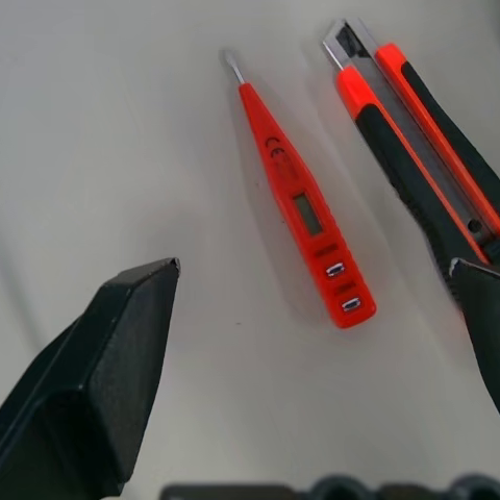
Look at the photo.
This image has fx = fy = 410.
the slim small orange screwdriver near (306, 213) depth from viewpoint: 158 millimeters
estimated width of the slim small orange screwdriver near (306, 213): 17 millimeters
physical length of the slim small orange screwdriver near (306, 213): 122 millimeters
